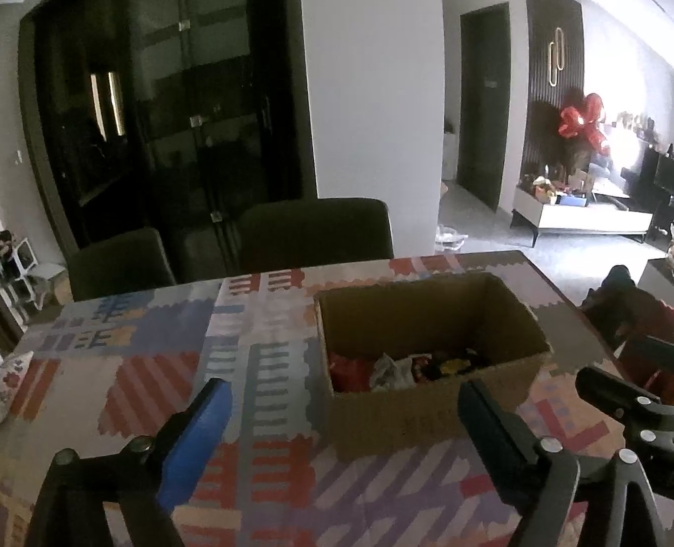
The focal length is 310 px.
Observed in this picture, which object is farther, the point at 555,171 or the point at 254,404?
the point at 555,171

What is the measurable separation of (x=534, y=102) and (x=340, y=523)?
9.112ft

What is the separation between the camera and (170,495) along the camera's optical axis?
0.062 metres

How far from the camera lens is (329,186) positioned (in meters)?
1.371

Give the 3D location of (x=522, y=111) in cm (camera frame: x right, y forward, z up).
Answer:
(149.2, 191.8, 136.6)

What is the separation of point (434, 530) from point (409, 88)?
4.730ft

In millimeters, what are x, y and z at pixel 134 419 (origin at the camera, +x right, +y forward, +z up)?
(-326, 369, -225)

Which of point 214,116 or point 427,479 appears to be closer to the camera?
point 427,479

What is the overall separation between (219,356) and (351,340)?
9.48 inches

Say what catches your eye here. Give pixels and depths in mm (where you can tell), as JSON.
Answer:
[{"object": "small patterned pouch", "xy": [7, 394]}, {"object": "open cardboard box", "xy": [428, 409], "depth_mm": 265}, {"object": "patterned tablecloth", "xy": [268, 508], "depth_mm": 273}]

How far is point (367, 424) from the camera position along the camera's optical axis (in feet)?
0.879

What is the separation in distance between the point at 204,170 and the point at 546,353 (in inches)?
60.23

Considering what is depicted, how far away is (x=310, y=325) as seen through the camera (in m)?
0.533

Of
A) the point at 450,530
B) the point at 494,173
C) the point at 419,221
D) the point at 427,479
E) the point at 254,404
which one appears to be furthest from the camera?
the point at 494,173

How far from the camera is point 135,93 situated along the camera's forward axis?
1.059 metres

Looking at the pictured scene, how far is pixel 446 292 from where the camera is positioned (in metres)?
0.374

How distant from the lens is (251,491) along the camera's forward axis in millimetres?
290

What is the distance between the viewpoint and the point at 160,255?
0.732 metres
